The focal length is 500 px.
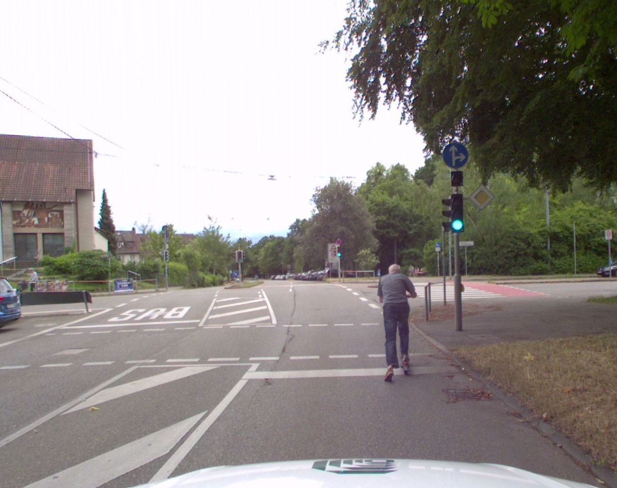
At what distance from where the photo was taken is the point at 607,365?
5505mm

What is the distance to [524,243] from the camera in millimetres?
39834

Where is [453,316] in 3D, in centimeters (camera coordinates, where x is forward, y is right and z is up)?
(1426, 428, -209)

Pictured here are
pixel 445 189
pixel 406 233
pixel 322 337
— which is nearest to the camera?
pixel 322 337

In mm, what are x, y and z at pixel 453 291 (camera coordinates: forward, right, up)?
(25067, 7466, -2410)

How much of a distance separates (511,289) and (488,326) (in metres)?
15.4

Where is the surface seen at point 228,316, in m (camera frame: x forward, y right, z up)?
(16.35, -2.49, -2.31)

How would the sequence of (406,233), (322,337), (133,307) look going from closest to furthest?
(322,337), (133,307), (406,233)

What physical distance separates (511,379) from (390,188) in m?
67.0

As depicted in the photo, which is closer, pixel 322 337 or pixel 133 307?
pixel 322 337

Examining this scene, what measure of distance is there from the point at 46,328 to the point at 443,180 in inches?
1524

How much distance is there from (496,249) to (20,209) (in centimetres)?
3943

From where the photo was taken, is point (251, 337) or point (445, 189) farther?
point (445, 189)

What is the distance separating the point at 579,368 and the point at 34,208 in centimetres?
4631

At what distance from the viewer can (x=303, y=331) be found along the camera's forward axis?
1213 cm

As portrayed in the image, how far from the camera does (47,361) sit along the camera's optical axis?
914cm

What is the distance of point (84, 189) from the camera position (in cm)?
4601

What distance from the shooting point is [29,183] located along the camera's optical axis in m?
44.9

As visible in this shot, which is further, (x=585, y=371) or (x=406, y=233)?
(x=406, y=233)

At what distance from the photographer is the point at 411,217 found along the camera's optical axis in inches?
2389

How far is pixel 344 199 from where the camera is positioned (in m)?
51.6

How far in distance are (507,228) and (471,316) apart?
29.3m

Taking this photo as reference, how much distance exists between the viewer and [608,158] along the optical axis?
48.6ft
